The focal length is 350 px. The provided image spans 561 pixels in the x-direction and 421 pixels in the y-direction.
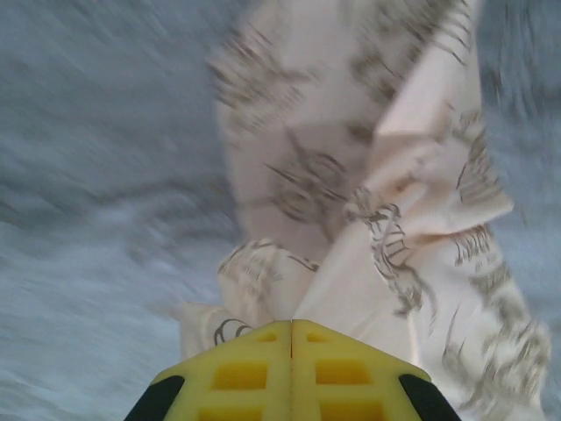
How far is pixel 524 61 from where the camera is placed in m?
0.38

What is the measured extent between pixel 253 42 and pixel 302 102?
7.8 cm

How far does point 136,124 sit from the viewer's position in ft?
1.09

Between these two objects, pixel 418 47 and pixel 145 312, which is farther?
pixel 418 47

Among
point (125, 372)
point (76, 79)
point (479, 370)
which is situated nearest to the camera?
point (479, 370)

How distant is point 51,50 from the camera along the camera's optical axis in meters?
0.33

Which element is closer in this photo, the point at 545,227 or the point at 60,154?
the point at 60,154

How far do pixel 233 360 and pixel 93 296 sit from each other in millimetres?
289

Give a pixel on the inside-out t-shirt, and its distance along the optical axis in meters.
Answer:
[351, 175], 0.337 meters

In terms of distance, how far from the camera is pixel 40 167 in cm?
31.7

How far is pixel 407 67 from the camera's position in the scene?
1.156ft

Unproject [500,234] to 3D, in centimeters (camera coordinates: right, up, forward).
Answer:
(22.2, -2.4, 35.0)

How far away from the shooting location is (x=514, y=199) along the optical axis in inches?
14.09

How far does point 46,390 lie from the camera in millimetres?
293

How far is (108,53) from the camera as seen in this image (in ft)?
1.11

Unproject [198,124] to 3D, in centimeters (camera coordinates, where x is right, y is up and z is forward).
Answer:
(-8.5, 8.4, 33.6)

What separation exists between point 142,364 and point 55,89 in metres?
0.27

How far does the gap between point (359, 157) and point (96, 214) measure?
0.836 ft
